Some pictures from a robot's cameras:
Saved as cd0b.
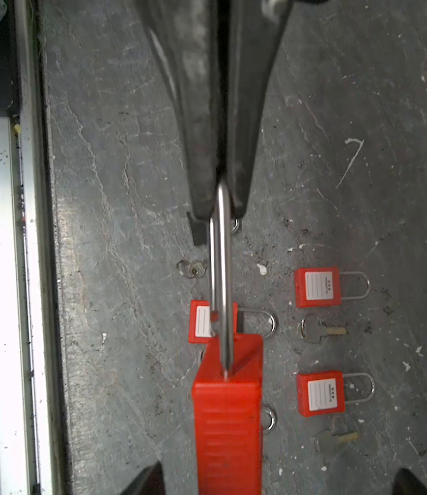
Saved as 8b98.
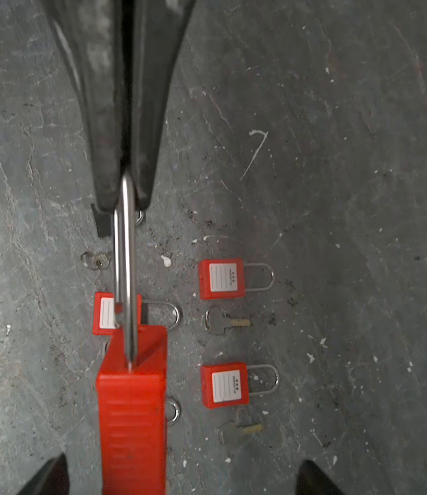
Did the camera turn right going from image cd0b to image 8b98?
yes
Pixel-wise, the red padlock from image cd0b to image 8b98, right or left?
left
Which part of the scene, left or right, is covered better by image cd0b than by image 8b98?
left
